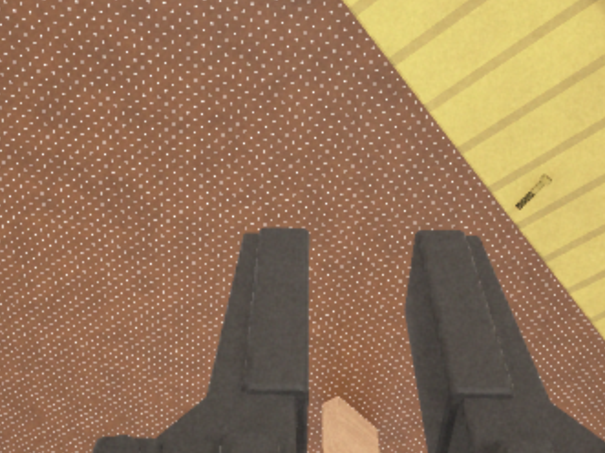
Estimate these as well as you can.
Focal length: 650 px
The estimated depth of the bolt located at column 534, row 190 from the camera is 0.5 m.
Point column 350, row 315 lies at roughly 1.5 m from the camera.
From the lens, point column 123, row 240 is about 1.4 m away.
Between point column 134, row 21 and point column 452, row 205, the one lying at greater depth is point column 452, row 205.
